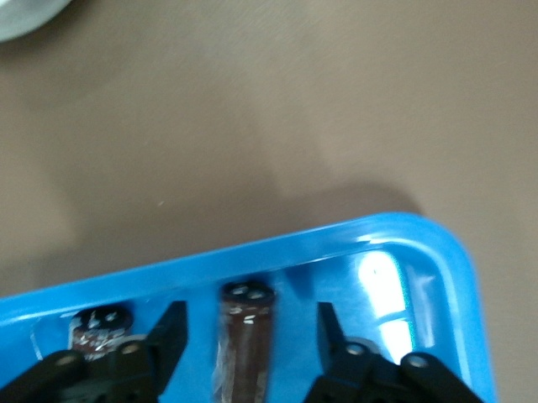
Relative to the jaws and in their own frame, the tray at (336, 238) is 1.5 inches to the right, 2.0 inches up and 0.8 inches back.
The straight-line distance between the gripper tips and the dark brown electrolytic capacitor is 0.4 inches.
